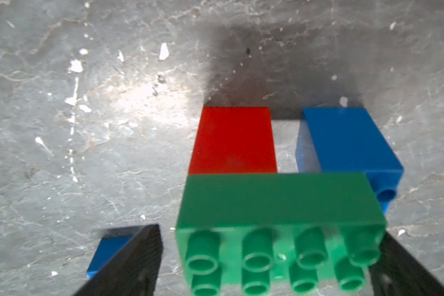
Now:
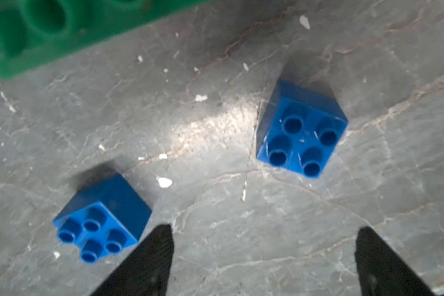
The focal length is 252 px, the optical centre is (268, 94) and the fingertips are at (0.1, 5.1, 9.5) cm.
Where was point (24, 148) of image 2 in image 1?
[69, 204]
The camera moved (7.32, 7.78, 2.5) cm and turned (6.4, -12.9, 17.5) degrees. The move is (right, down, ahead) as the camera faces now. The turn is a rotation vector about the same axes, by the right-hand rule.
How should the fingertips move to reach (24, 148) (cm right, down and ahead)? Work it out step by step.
In image 1: (69, 204)
Lens distortion: small
With the camera's turn undone = (69, 204) rotated by (-6.4, 12.9, -17.5) degrees = (180, 267)
Shift in x = 180 - 24 = 156 px
Pixels from centre = 180 - 268 = -88 px
Depth = (focal length * move right - pixels from centre * move ahead) / shift = (252 * 7.32 - (-88) * 2.5) / 156 = (1844.64 - (-220)) / 156 = 2064.64 / 156 = 13.2 cm
Right of the camera ≈ -12.8 cm
Down from the camera ≈ 2.6 cm
Offset = (right, down, depth) - fingertips = (-12.8, 2.6, 13.2) - (0.1, 5.1, 9.5) = (-12.9, -2.5, 3.7) cm
Between the fingers? no
